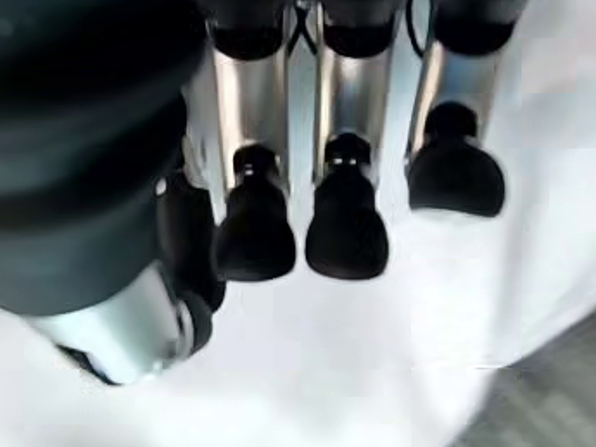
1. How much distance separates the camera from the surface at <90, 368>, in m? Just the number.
0.100
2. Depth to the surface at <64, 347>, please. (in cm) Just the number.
9.4
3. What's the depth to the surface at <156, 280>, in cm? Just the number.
9.3
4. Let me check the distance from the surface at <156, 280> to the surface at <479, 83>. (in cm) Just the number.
7.8
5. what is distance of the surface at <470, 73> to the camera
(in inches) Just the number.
4.6
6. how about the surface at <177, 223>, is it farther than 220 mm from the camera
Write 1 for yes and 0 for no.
0
